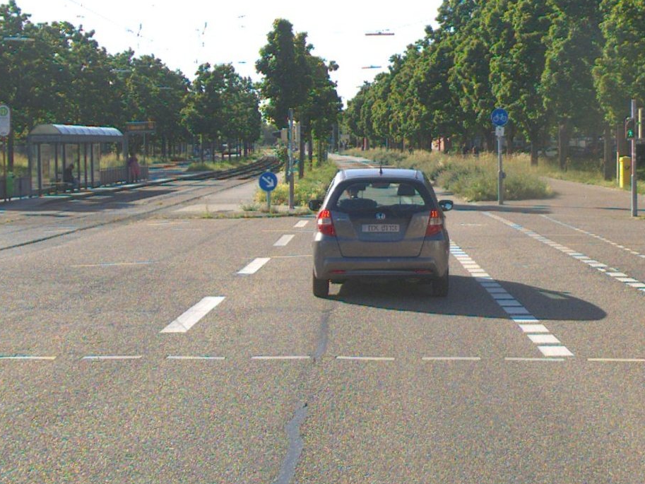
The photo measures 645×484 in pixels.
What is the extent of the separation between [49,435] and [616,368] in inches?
175

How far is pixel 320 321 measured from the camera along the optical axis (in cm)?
1189

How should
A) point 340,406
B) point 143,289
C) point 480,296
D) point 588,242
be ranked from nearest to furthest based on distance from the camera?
point 340,406
point 480,296
point 143,289
point 588,242

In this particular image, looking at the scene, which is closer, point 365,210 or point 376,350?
point 376,350

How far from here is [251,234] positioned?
26447mm

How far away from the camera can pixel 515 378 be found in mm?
8681

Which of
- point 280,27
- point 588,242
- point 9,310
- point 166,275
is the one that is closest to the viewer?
point 9,310

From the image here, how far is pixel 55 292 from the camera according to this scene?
593 inches

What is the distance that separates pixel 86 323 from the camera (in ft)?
39.4

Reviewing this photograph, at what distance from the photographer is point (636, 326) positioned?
1147 centimetres

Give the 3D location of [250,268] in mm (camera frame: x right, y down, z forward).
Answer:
(-1126, 391, 18213)

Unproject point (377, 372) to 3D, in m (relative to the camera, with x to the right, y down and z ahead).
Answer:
(0.44, 0.97, 8.98)

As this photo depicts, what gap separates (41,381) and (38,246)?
1622cm

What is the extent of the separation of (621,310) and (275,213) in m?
23.1

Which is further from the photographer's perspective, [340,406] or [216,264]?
[216,264]

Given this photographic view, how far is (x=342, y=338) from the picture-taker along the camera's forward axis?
10767mm

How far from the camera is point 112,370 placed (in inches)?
362

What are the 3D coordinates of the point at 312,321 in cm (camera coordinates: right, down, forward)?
(-10, 78, 1190)

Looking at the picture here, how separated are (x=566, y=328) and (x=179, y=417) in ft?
16.6

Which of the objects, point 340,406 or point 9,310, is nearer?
point 340,406

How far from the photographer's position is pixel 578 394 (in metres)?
8.08

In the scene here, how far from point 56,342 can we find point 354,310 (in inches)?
136

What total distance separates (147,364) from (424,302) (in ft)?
16.0
